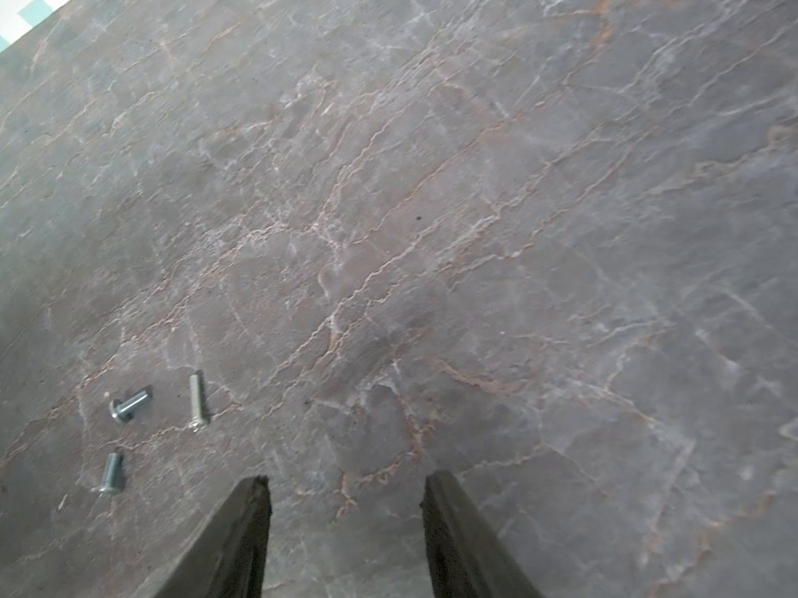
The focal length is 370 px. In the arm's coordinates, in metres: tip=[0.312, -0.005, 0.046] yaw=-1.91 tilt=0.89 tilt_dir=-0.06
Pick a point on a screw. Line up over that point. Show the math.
Screw: pixel (114, 460)
Where the gripper would land: (382, 492)
Offset right in the image ≈ -0.124 m
Offset up in the image ≈ 0.008 m
Image right, in the arm's axes = (cos(yaw), sin(yaw)) = (cos(-1.91), sin(-1.91)) = (-0.333, -0.943)
Image up, in the arm's axes = (-sin(yaw), cos(yaw)) = (0.943, -0.333)
Move = offset right × image right + offset up × image up = -0.124 × (-0.333, -0.943) + 0.008 × (0.943, -0.333) = (0.049, 0.114) m
Goal = tip + move = (0.312, -0.005) + (0.049, 0.114) = (0.361, 0.109) m
Distance to move = √(0.049² + 0.114²) = 0.124 m
Lined up before moving (within 0.02 m)? 0.124 ≥ 0.02, so no
